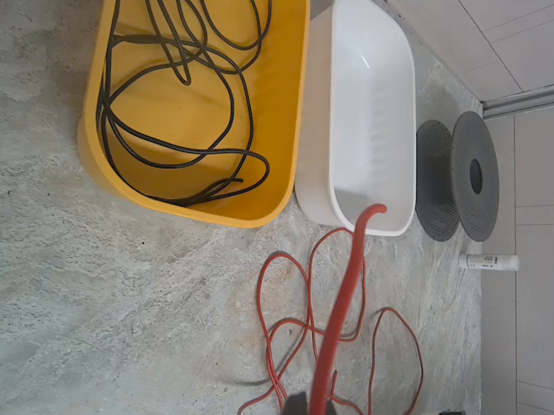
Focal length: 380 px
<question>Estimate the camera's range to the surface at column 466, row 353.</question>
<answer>26.8 in</answer>
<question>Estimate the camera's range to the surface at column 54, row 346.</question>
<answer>10.2 in</answer>
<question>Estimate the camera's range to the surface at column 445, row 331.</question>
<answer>24.8 in</answer>
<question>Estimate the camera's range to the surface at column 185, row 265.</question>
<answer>12.7 in</answer>
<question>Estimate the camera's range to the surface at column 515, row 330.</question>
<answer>29.5 in</answer>
